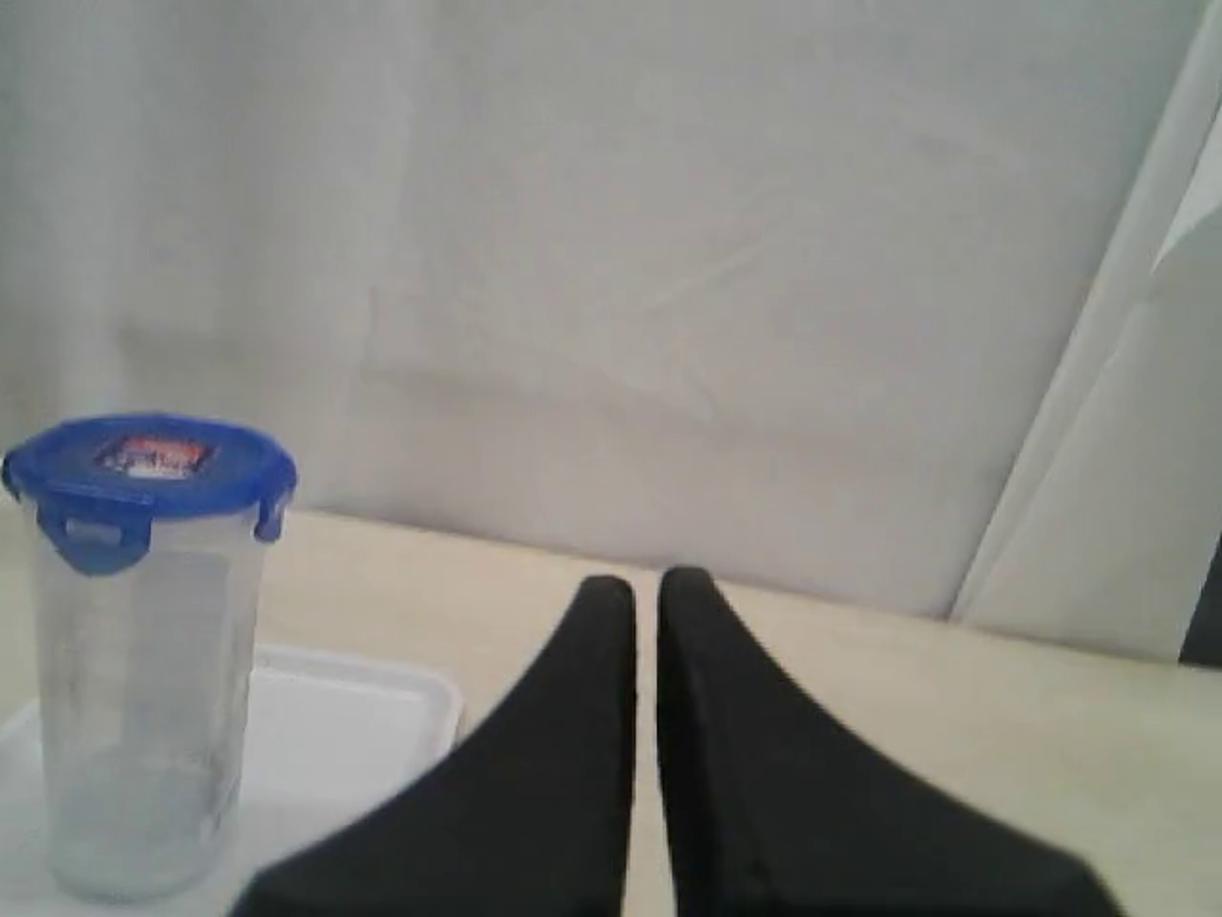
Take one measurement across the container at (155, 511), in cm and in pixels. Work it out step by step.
Real size ≈ 18.8 cm
Edges: (140, 416), (198, 875)
Size in the image = √((198 − 140)² + (875 − 416)²) = 463 px
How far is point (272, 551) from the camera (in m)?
0.673
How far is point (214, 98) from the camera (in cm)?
66.7
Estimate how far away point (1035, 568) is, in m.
0.733
